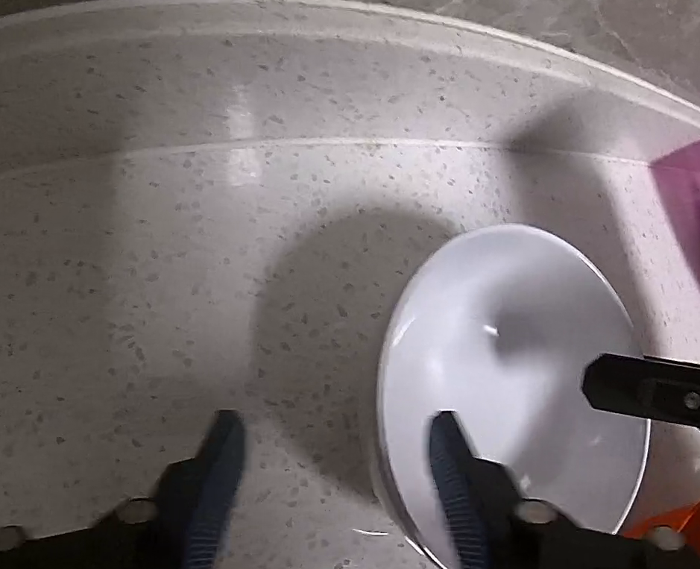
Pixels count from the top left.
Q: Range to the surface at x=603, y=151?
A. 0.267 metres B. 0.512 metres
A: A
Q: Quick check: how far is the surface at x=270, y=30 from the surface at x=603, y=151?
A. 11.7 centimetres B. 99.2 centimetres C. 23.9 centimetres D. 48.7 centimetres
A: C
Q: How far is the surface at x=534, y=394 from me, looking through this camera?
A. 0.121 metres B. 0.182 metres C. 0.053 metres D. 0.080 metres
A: B
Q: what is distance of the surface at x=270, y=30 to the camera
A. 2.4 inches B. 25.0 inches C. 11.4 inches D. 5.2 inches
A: D
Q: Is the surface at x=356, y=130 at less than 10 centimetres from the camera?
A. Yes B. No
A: B
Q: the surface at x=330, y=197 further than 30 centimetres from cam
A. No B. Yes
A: A
